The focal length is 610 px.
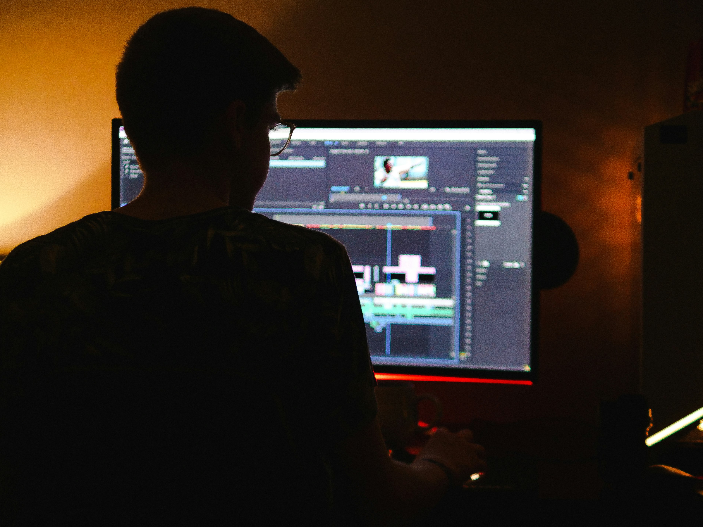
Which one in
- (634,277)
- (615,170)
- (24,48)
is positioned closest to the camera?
(634,277)

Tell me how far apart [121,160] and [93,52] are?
0.45 metres

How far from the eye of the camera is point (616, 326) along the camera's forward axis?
1252mm

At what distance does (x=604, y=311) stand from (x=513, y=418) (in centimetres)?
29

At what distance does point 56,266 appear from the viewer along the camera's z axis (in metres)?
0.61

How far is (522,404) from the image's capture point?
1.29 m

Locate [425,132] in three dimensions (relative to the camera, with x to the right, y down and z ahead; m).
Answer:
(0.13, -0.22, 1.02)

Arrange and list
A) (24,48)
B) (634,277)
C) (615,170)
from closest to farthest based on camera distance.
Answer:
(634,277) < (615,170) < (24,48)

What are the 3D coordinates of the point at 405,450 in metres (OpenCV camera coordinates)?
(0.09, 0.30, 0.98)

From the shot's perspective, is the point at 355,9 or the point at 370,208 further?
the point at 355,9

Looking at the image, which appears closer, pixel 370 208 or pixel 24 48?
pixel 370 208

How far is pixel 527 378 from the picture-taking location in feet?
3.36

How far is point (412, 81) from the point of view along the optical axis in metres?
1.29

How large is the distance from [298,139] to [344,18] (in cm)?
41

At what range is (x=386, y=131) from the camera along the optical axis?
1.04 metres

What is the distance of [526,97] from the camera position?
49.2 inches

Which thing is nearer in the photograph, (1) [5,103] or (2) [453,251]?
(2) [453,251]

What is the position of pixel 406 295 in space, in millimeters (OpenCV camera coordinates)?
(95, 54, 1051)

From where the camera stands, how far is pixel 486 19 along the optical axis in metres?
1.25

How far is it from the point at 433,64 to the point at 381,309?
0.56m

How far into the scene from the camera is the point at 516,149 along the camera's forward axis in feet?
3.29

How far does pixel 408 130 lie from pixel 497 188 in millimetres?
179

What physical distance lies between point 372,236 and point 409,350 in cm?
21
